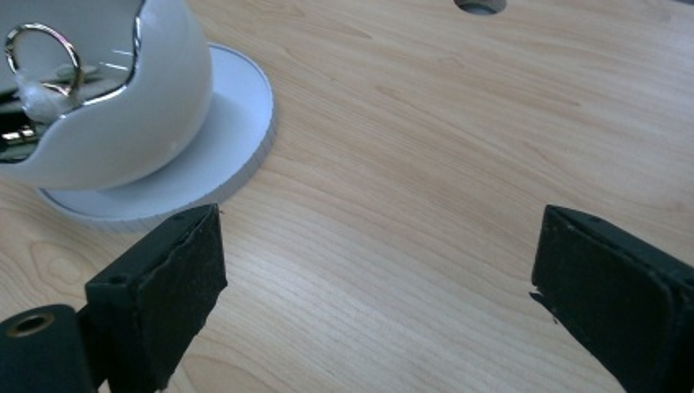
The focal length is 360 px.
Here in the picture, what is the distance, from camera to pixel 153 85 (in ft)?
0.539

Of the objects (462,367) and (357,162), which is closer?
(462,367)

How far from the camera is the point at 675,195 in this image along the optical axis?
22.2cm

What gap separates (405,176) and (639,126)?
17.6cm

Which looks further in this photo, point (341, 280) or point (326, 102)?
point (326, 102)

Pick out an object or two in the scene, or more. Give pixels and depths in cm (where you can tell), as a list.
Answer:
- metal ring (41,51)
- bowl (107,123): 15.6 cm

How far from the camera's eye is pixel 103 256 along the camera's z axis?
0.211 meters

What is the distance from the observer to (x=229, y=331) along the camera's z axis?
0.186 meters

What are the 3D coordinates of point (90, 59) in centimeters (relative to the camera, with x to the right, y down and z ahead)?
(-17.4, -9.3, 24.0)

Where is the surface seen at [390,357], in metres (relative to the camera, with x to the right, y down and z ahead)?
(0.022, 0.081, 0.178)

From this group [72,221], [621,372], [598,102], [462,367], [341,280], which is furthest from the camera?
[598,102]

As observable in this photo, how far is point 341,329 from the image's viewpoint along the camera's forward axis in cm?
18.6

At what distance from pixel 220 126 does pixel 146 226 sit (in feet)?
0.263

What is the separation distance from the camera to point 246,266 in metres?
0.205

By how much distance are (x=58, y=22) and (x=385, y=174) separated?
22.9 centimetres

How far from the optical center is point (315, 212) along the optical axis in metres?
0.223

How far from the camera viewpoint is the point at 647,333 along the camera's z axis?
0.063 metres

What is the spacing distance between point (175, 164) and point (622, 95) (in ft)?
1.077
